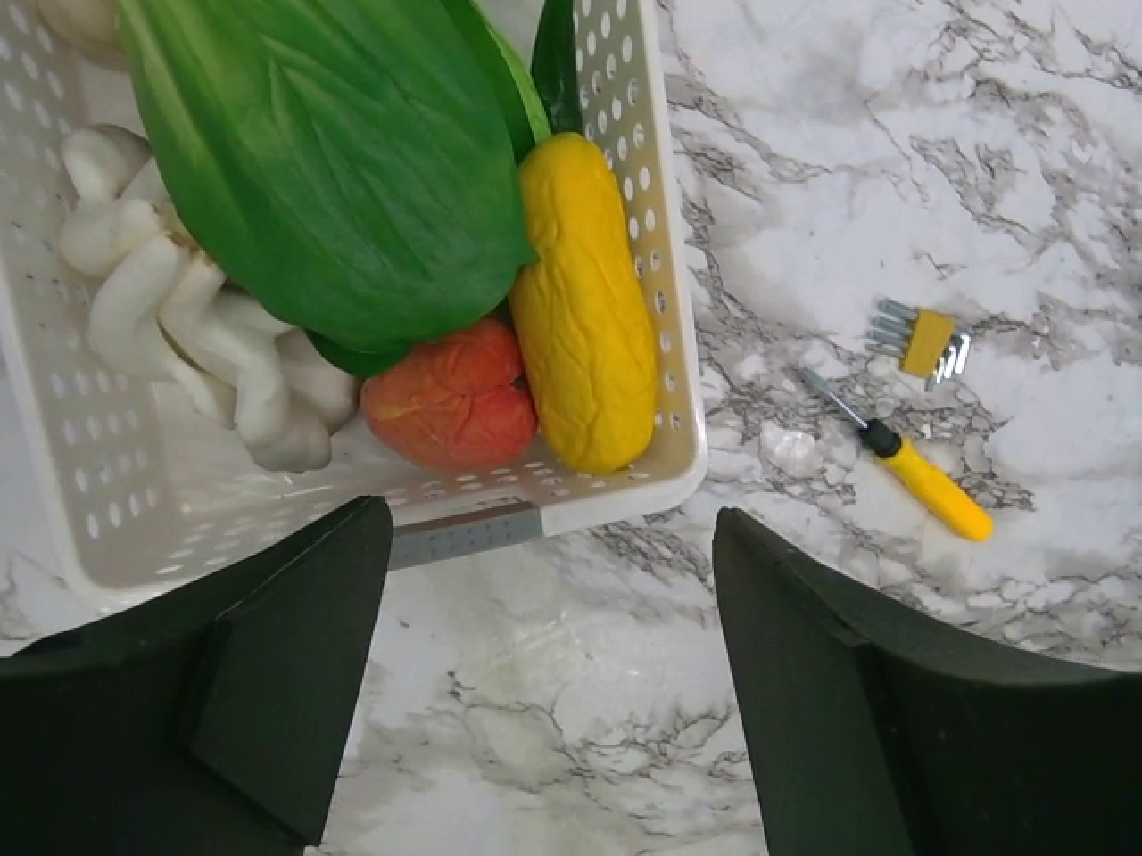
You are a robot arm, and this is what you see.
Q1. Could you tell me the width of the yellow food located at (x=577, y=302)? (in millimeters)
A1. 46 mm

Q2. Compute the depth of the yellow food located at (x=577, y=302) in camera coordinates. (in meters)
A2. 0.237 m

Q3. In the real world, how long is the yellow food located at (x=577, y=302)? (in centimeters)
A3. 11.6 cm

